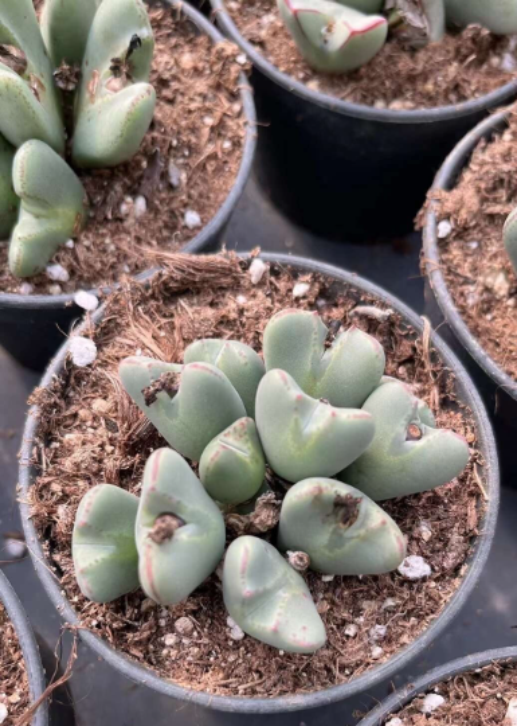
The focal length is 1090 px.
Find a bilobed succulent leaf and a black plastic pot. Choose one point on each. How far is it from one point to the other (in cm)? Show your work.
Bilobed succulent leaf: at (179, 539), depth: about 14.8 cm
Black plastic pot: at (337, 690), depth: about 16.7 cm
Difference across the image: about 3.5 cm
Depth difference = 16.7 - 14.8 = 1.9 cm
Straight-line distance = sqrt(difference across the image^2 + depth difference^2) = sqrt(3.5^2 + 1.9^2) = 4.0 cm
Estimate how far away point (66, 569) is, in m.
0.18
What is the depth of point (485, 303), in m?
0.22
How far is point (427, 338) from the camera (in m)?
0.19
